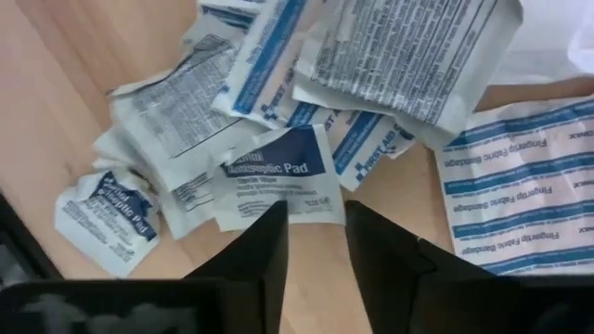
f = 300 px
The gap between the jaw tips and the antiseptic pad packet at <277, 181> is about 0.9 in.
